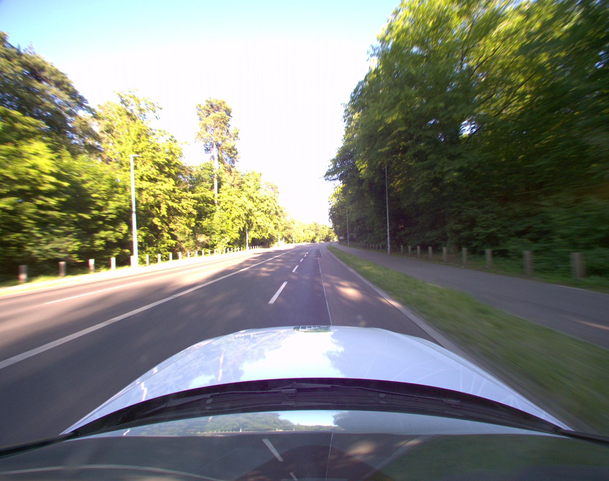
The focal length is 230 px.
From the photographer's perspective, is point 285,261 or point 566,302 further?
point 285,261

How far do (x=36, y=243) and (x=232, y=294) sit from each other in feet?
43.8

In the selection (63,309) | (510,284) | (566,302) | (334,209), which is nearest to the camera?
(566,302)

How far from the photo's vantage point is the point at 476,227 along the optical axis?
1346cm

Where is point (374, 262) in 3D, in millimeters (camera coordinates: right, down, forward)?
(4482, 1551, 15458)

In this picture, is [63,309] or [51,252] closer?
[63,309]

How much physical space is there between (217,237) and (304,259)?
21.2 m

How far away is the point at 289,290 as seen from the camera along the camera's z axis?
24.2 feet

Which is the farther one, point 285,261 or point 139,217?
point 139,217

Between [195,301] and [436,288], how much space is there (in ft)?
22.3

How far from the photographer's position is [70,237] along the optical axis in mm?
13413

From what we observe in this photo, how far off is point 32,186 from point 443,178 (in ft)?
72.1

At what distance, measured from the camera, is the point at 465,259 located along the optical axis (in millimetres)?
12932

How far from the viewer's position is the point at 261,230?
5016cm

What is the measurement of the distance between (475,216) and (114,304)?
16.2 metres

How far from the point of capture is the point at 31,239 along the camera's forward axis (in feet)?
41.0

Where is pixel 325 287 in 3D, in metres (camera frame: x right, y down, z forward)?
(0.58, 1.59, 7.66)

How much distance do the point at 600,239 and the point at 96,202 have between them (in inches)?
987

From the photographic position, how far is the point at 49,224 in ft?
46.3

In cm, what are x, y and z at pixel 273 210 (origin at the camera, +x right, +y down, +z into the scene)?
(-841, -676, 5362)

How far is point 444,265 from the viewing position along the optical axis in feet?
39.2

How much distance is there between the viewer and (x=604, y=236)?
7.65m

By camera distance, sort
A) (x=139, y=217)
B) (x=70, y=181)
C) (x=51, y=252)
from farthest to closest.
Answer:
1. (x=139, y=217)
2. (x=70, y=181)
3. (x=51, y=252)
